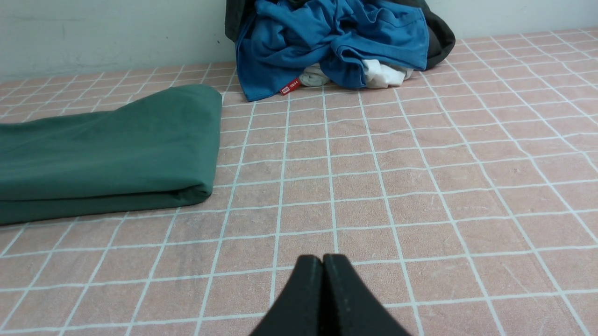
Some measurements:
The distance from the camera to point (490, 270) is 304 mm.
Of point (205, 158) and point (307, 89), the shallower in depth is point (205, 158).
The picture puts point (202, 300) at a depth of 308 mm.
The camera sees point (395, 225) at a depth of 354 mm.
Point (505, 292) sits 288 mm from the camera.
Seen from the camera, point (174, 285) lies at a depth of 322 mm.
